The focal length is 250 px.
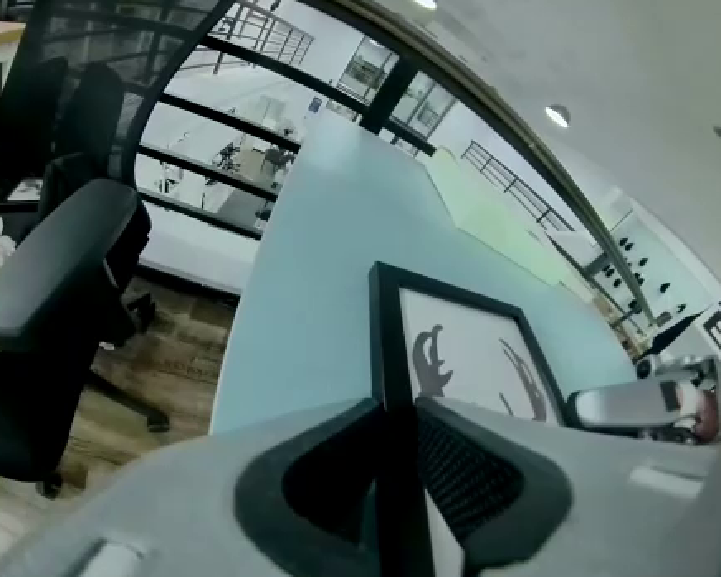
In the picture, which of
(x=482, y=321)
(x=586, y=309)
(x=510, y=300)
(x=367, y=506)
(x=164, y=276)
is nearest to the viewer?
(x=367, y=506)

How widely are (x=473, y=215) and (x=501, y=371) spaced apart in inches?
10.34

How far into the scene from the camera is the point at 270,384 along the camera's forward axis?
0.319ft

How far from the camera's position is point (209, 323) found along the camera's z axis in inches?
29.19

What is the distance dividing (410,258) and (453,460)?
0.554ft

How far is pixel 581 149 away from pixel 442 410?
19.650 feet

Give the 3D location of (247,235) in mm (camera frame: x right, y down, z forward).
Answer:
(-390, -178, 823)

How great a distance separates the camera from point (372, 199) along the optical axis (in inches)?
10.23

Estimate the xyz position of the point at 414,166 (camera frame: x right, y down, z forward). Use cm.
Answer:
(10.4, -24.9, 46.2)

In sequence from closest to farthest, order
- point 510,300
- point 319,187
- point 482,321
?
point 482,321, point 319,187, point 510,300

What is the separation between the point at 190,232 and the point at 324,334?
920mm

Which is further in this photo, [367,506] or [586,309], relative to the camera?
[586,309]

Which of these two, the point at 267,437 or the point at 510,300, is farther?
the point at 510,300

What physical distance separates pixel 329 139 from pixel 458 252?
0.24 m

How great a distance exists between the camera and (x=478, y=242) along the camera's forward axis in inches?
14.00

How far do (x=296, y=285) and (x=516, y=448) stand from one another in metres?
0.12

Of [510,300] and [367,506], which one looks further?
[510,300]

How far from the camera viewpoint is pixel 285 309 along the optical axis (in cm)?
12.4

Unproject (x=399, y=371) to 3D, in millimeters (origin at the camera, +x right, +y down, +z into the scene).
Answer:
(19, 43, 125)

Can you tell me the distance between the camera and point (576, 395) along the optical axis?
0.11 metres

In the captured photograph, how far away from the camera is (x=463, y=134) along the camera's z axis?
17.158ft

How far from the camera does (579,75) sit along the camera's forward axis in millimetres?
2299

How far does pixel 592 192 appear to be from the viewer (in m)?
3.41
